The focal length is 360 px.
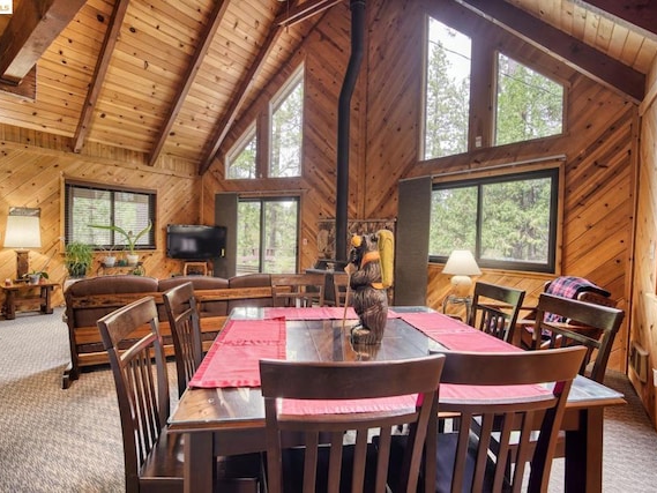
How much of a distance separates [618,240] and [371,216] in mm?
3317

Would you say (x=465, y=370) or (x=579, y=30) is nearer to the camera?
(x=465, y=370)

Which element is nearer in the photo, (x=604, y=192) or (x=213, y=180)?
(x=604, y=192)

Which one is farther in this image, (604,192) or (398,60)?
(398,60)

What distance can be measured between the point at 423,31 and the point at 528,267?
3.82 m

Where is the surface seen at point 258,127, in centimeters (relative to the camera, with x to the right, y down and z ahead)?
(-142, -238, 717)

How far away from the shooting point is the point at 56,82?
5020mm

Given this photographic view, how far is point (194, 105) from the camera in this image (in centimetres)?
643

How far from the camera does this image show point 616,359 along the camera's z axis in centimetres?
363

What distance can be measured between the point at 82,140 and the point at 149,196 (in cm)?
153

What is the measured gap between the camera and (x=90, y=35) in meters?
4.70

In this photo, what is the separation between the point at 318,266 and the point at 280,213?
165 centimetres

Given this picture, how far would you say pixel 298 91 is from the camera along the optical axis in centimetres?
693

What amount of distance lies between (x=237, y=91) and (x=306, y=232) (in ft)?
9.48

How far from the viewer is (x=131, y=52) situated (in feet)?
16.9

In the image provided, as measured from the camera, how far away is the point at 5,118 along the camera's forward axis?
5.09 m

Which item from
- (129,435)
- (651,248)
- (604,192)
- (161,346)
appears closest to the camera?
(129,435)

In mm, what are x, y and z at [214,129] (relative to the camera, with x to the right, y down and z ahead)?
(-2295, -2335, 7141)

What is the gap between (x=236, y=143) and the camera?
24.3ft

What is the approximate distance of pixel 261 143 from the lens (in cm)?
714

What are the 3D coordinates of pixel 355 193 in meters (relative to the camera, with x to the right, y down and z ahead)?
(0.45, -0.92, 6.26)

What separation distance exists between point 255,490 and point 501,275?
424 centimetres

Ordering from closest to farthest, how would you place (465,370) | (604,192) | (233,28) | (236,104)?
(465,370), (604,192), (233,28), (236,104)
